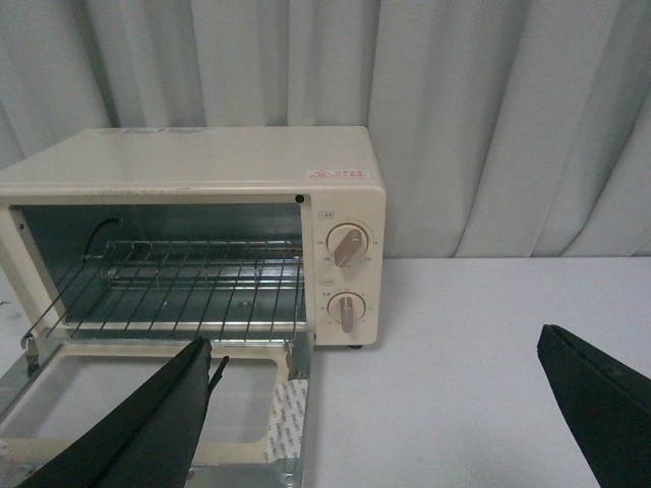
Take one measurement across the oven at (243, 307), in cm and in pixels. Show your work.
Actual span ≈ 35.2 cm
Edge pixels: (22, 307), (377, 307)
Apparent span = 377 - 22 = 355 px
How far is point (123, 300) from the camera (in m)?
0.480
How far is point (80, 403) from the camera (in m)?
0.396
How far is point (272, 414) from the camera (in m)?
0.352
